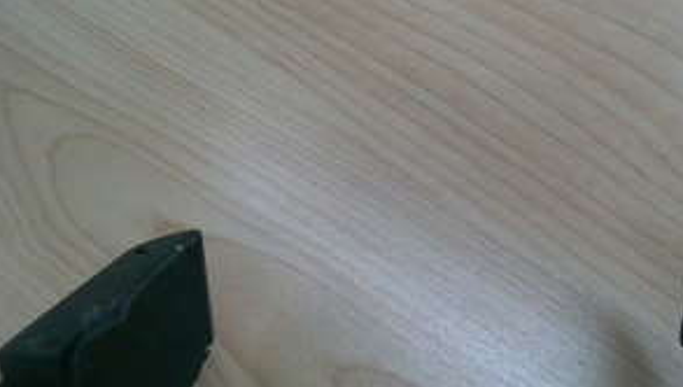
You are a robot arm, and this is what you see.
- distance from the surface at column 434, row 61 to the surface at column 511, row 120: 0.030 metres
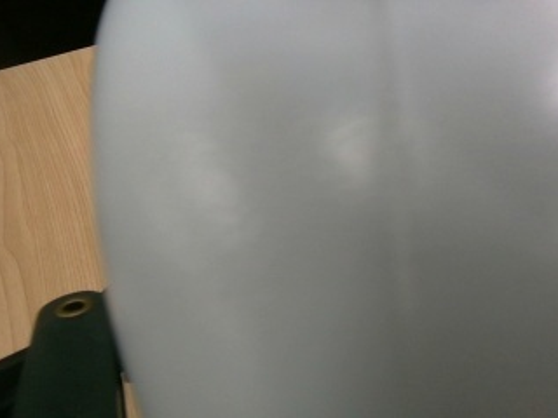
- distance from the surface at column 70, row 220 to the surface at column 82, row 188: 0.030 metres
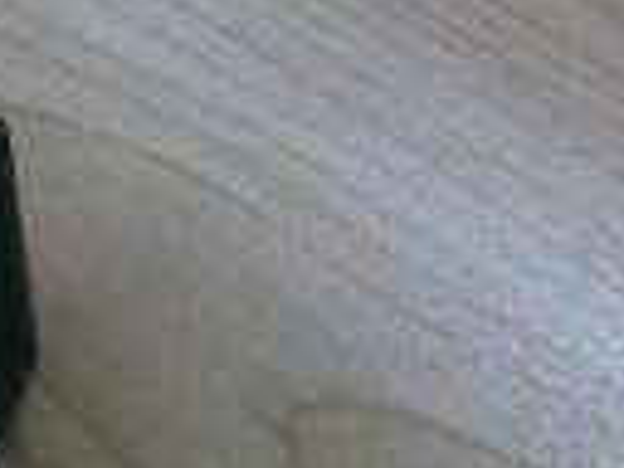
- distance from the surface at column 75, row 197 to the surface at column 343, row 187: 0.026 metres
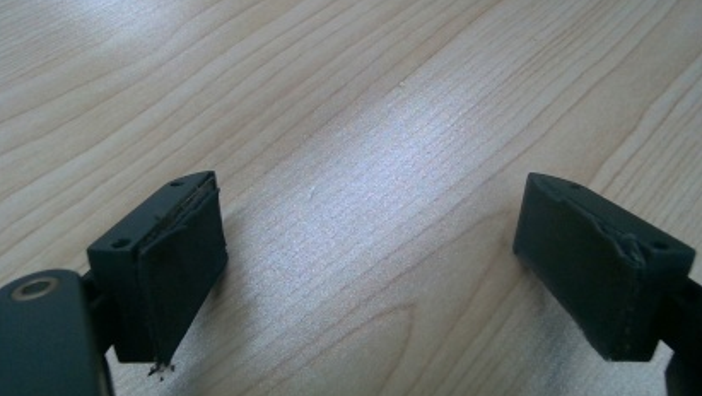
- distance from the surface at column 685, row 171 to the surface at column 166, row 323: 0.150 metres
